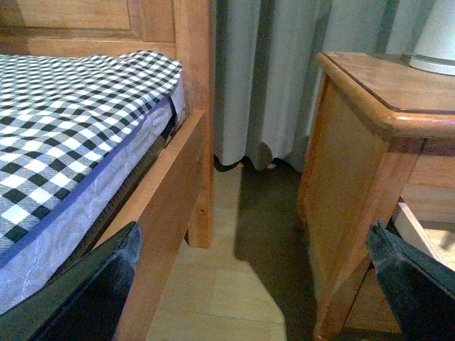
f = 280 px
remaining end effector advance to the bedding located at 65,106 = 20.6 cm
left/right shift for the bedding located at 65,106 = left 17.4 cm
